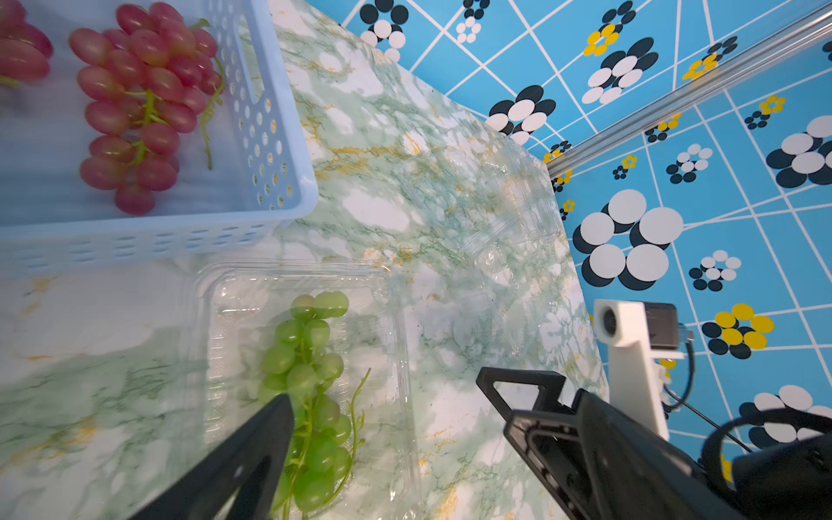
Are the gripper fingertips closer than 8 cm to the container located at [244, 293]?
Nope
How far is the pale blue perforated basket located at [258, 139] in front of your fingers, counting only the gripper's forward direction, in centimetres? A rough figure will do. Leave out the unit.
16
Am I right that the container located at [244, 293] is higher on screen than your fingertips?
Yep
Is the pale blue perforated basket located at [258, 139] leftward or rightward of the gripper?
left
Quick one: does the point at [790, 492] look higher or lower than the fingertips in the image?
Lower
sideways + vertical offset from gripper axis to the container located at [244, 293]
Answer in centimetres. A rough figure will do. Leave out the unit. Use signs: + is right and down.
-14, 4
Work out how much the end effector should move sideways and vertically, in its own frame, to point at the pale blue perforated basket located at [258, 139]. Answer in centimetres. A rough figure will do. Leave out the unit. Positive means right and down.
-13, -6
